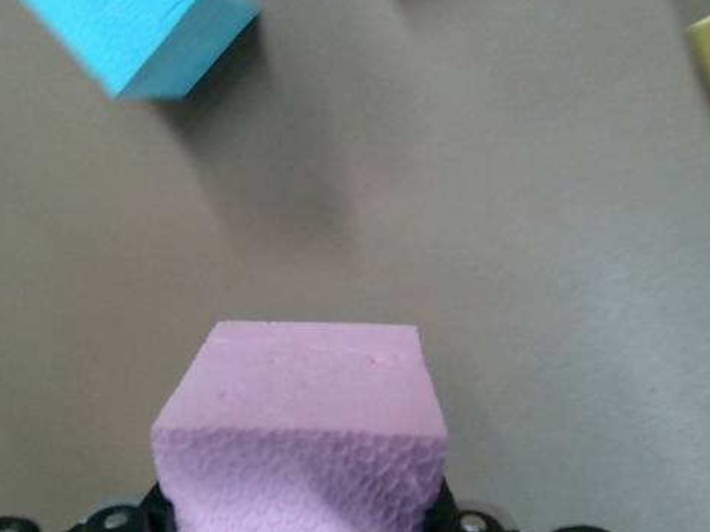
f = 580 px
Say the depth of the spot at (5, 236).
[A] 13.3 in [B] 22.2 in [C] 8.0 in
[A]
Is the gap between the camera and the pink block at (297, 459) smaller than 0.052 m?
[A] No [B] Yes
[A]
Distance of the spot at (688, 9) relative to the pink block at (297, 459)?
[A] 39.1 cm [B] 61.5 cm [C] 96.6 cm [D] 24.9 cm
[D]
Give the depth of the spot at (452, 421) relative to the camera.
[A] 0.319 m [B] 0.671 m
[A]
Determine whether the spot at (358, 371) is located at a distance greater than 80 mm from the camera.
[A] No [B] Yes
[B]
